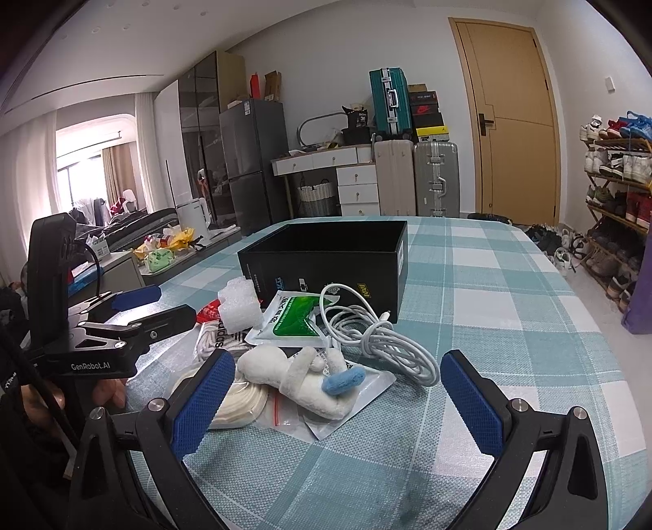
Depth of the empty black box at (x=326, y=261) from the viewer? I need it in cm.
23.6 cm or so.
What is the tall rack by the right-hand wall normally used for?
Storing shoes
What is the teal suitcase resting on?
The teal suitcase is on top of another suitcase.
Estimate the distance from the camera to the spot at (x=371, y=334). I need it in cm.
That's 18.2 cm.
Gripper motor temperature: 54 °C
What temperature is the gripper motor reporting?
The gripper motor is reporting 54 °C.
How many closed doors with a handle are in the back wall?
There is one door in the back wall.
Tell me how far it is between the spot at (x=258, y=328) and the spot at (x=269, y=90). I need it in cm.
~298.6 cm
